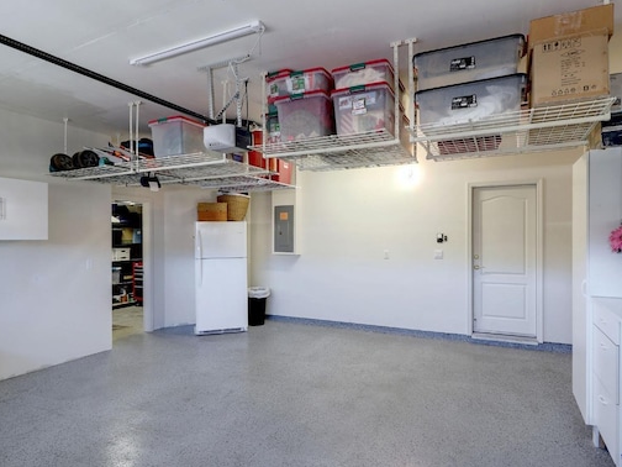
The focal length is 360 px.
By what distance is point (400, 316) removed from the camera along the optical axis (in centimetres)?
498

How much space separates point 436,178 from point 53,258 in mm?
4721

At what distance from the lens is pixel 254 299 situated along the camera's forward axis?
18.9 ft

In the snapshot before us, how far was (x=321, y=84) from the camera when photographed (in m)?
2.49

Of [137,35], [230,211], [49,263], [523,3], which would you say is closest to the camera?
[523,3]

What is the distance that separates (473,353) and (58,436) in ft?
13.0

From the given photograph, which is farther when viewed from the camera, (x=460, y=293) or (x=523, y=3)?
(x=460, y=293)

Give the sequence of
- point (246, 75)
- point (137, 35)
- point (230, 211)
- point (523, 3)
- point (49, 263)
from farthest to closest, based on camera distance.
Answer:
point (230, 211)
point (49, 263)
point (246, 75)
point (137, 35)
point (523, 3)

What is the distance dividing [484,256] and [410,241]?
993 mm

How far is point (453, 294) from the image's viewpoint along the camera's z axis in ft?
15.1

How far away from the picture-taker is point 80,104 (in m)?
3.77

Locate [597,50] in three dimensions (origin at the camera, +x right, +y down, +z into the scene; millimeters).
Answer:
(1478, -943, 1719)

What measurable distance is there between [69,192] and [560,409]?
5487 millimetres

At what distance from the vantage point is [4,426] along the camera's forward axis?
9.59ft

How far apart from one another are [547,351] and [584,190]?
2625 mm

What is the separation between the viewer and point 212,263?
17.5 feet

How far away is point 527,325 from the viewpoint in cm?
426

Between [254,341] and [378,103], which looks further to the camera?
[254,341]

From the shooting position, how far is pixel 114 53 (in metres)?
2.73

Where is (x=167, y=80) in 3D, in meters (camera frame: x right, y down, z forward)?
(-1.19, -1.28, 3.16)

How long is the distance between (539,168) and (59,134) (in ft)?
18.6

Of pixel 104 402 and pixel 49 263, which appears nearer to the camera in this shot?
pixel 104 402

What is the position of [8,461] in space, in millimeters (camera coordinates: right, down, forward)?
(-1933, 1469, 2456)
